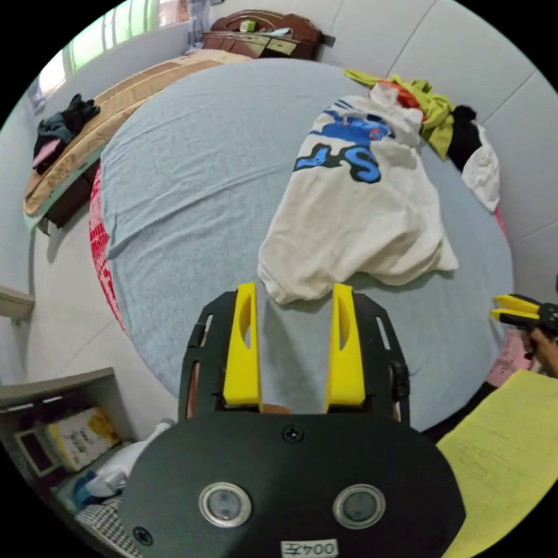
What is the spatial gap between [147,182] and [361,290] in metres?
0.349

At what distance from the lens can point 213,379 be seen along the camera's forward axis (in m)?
0.066

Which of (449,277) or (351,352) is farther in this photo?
(449,277)

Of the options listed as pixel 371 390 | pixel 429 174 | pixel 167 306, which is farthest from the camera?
pixel 429 174

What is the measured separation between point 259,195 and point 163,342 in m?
0.214

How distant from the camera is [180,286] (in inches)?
7.79

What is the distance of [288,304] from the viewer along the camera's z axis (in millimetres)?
204

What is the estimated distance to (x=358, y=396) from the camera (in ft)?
0.189

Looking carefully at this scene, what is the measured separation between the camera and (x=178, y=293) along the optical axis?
7.72 inches

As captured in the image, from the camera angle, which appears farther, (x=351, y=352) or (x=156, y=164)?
(x=156, y=164)

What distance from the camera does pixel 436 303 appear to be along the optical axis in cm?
22.7

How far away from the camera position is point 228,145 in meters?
0.259

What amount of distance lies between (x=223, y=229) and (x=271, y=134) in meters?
0.209

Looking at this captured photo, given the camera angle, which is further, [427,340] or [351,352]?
[427,340]

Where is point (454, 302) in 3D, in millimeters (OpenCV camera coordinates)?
(305, 37, 232)

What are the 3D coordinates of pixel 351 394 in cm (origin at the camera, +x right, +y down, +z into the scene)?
(2.7, 4.4, 5.9)

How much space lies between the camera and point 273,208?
0.233 metres

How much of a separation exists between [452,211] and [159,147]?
612 millimetres

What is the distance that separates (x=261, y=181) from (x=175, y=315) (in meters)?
0.203

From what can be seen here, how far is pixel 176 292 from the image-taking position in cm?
19.6

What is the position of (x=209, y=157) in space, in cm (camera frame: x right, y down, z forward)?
(-11.2, -19.1, 24.9)

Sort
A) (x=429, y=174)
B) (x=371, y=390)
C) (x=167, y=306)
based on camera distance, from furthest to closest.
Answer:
(x=429, y=174) → (x=167, y=306) → (x=371, y=390)

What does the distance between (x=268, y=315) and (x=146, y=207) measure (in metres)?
0.227
